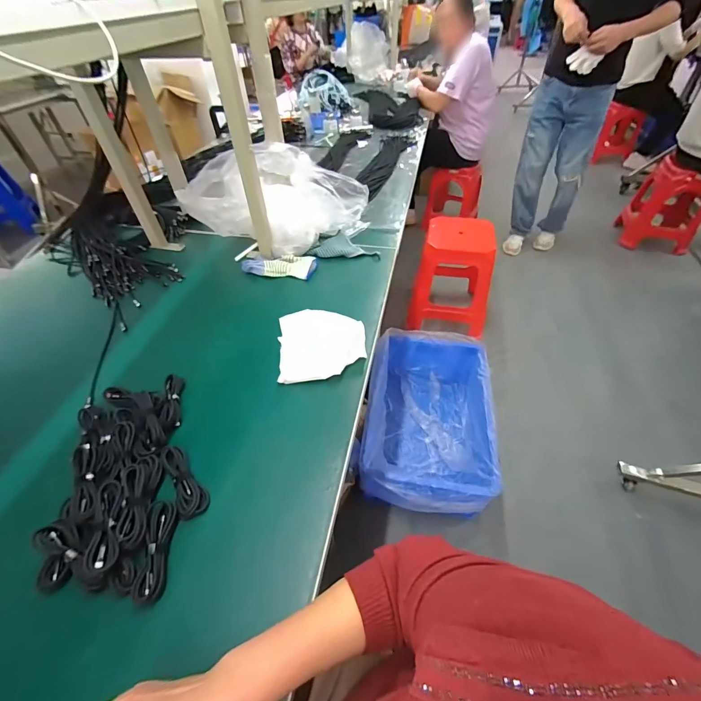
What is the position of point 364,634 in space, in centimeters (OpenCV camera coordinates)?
(1.3, 26.7, 31.2)

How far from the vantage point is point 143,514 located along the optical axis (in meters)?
0.434

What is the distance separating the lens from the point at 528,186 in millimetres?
2023

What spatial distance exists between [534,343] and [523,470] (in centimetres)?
62.5

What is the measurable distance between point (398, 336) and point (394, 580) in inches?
43.07

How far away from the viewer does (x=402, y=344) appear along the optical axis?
55.16 inches

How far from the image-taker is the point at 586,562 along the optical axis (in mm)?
1131

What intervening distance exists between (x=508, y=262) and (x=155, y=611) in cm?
248.6

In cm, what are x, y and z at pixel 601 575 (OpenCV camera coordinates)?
(82.5, 74.1, 109.5)

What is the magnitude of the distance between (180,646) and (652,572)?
135.0cm

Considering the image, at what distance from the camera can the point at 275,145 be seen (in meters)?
0.832

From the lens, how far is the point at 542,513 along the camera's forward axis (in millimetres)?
1260

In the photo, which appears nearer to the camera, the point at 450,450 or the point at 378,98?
the point at 450,450

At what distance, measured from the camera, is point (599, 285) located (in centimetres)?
210.0

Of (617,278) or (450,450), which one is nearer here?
(450,450)

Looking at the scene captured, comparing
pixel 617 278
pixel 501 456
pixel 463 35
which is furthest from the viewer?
pixel 617 278

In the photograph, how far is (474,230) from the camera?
150.9cm

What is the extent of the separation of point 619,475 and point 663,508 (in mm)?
137

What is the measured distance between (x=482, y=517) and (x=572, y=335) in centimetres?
113.4

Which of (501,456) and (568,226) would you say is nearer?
(501,456)

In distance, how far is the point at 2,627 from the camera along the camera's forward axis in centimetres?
50.0

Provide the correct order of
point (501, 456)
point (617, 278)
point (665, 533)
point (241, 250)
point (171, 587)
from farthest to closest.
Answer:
point (617, 278) → point (501, 456) → point (665, 533) → point (241, 250) → point (171, 587)

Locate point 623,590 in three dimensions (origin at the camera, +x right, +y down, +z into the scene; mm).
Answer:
(858, 755, 1047)
